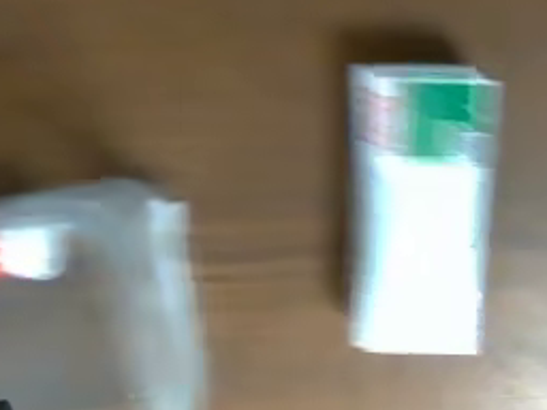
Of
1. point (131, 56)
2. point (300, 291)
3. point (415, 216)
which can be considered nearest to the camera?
point (415, 216)

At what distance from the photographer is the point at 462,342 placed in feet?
0.985

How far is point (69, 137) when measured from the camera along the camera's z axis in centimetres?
32.0

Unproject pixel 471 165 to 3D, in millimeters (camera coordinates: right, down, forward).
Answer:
(82, -16, 281)

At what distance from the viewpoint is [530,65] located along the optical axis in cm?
29.8

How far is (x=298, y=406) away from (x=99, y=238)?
12.6cm

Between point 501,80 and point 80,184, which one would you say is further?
point 80,184

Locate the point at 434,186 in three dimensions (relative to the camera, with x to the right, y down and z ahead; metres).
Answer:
(0.067, -0.008, 0.283)

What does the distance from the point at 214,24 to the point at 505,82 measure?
0.131 meters

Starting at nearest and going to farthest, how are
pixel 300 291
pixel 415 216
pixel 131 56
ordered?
1. pixel 415 216
2. pixel 131 56
3. pixel 300 291

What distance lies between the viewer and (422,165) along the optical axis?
281mm

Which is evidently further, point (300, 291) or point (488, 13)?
point (300, 291)

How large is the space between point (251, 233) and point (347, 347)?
0.238 ft

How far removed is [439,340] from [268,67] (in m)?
0.142

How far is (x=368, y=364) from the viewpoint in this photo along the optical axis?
33.6cm

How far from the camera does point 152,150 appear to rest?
318 millimetres

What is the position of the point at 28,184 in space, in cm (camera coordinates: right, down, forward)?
(-11.0, -0.9, 32.6)

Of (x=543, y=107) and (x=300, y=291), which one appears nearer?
(x=543, y=107)

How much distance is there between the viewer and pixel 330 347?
0.335 metres

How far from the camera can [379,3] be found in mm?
297

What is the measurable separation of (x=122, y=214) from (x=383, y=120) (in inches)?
4.25

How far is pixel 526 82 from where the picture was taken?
300mm

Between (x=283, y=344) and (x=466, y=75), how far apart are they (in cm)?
15.3
